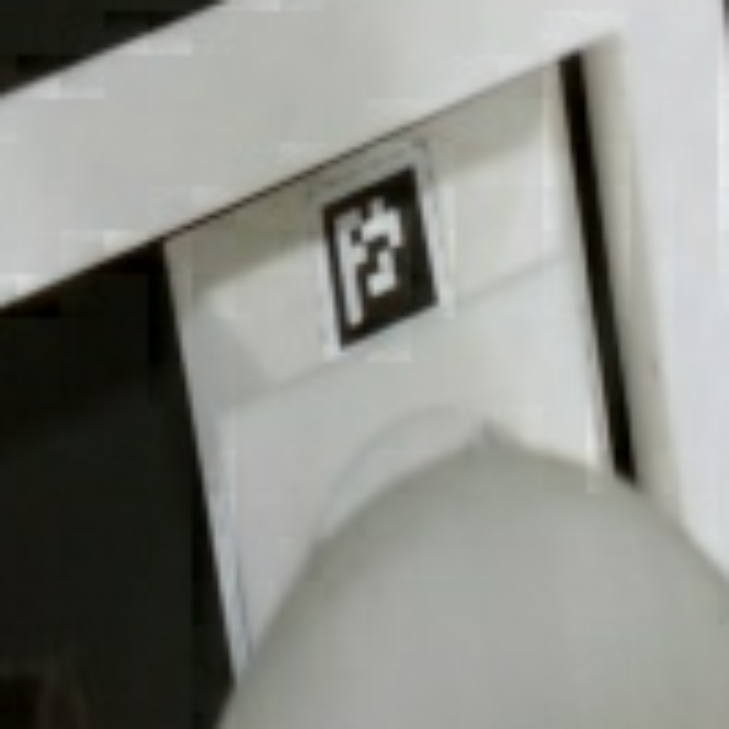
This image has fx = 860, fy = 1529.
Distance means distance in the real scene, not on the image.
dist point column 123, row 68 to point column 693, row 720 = 12 cm.
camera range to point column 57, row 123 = 16 cm.
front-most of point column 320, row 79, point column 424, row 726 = Point column 424, row 726.
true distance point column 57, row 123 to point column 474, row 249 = 8 cm.
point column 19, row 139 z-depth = 16 cm.
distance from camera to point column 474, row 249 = 18 cm.
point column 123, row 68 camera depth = 16 cm.
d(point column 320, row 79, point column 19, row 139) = 5 cm.
